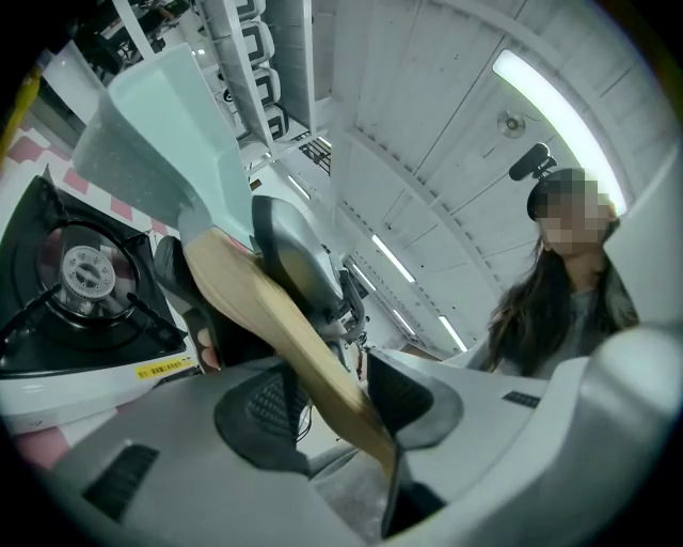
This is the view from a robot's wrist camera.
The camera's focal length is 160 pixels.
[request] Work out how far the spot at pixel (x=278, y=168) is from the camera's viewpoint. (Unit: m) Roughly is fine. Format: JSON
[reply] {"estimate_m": 4.2}
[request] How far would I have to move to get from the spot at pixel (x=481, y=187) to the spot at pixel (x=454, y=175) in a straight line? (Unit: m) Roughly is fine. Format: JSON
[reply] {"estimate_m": 0.3}
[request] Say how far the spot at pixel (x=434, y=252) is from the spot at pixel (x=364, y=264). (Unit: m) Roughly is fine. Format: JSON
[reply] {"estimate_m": 2.3}
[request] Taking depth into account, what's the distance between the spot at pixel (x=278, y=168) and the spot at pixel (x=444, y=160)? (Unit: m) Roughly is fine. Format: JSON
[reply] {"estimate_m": 4.6}
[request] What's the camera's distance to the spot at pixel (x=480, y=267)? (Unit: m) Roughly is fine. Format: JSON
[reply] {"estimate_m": 1.7}
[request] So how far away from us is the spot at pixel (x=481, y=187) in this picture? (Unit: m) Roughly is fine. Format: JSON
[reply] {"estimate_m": 1.2}
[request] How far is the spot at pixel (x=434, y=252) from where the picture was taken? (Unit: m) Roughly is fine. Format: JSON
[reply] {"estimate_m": 2.5}
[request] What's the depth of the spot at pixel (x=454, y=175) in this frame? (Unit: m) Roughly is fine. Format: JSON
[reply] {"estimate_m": 1.4}
